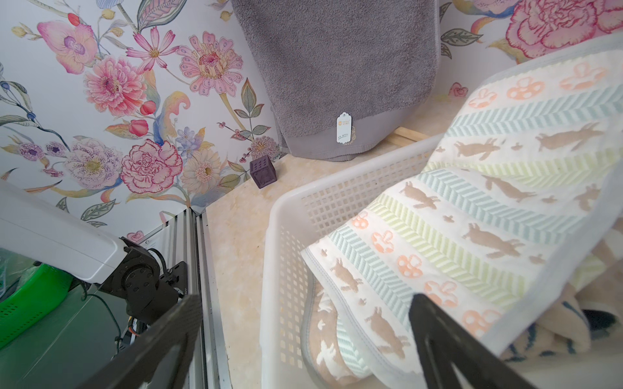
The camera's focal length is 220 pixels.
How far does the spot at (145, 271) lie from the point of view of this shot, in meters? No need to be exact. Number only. 0.34
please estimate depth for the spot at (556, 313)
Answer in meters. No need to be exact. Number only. 0.17
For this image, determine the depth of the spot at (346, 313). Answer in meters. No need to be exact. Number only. 0.23
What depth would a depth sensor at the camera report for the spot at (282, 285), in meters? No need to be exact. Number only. 0.27
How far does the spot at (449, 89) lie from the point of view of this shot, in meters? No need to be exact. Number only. 0.56
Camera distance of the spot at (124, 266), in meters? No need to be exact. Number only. 0.32
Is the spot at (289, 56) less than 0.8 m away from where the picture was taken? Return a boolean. True
